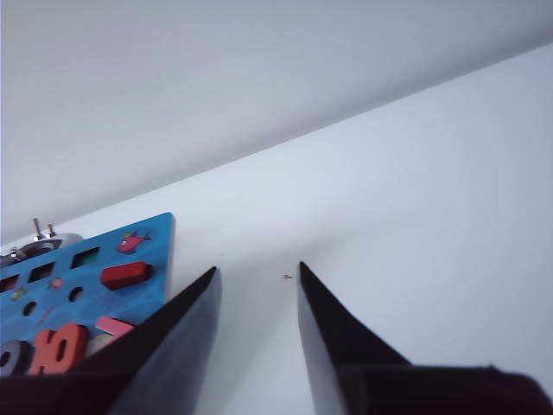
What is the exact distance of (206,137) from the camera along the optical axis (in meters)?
0.596

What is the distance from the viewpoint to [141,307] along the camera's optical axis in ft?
0.899

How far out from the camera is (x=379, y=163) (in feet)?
1.338

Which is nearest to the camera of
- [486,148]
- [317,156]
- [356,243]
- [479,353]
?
[479,353]

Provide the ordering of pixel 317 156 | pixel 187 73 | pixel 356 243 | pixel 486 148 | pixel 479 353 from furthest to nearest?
pixel 187 73 > pixel 317 156 > pixel 486 148 > pixel 356 243 > pixel 479 353

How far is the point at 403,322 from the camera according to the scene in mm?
234

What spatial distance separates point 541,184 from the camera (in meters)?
0.289

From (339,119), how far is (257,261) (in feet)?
1.049

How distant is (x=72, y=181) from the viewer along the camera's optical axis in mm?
628

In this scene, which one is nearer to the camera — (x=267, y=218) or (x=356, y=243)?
(x=356, y=243)

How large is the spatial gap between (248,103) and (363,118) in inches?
6.49

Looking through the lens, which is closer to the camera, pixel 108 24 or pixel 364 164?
pixel 364 164

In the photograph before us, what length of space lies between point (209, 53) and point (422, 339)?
17.41 inches

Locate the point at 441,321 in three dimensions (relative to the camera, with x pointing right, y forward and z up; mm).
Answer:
(91, 225, -66)

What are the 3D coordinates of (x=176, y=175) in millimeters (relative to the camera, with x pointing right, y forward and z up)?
(-169, 633, 49)

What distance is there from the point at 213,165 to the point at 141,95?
147 mm

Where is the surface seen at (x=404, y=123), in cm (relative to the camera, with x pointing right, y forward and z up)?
(14.7, 46.8, 9.9)

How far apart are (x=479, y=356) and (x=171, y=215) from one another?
0.236 meters

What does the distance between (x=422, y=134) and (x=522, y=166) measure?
0.417ft

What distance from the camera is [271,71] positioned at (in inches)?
21.21

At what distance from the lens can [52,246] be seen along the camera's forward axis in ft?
1.294

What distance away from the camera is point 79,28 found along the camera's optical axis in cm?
48.9

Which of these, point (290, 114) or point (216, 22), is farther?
point (290, 114)
